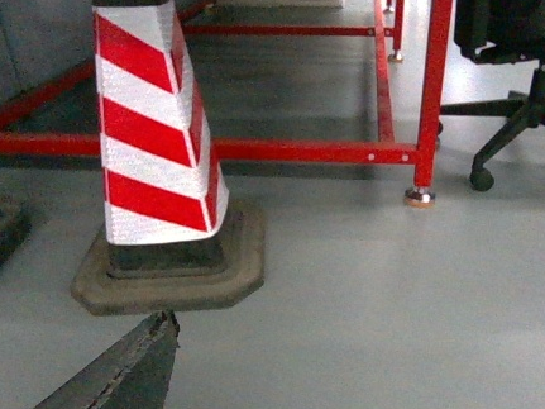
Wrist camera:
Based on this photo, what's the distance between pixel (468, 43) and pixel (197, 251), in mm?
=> That's roughly 855 mm.
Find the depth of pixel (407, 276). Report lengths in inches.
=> Roughly 39.7 in.
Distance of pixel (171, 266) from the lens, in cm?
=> Depth: 100.9 cm.
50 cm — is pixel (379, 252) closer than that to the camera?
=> no
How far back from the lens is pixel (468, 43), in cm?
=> 124.9 cm or so.
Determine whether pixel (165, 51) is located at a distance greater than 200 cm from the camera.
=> no
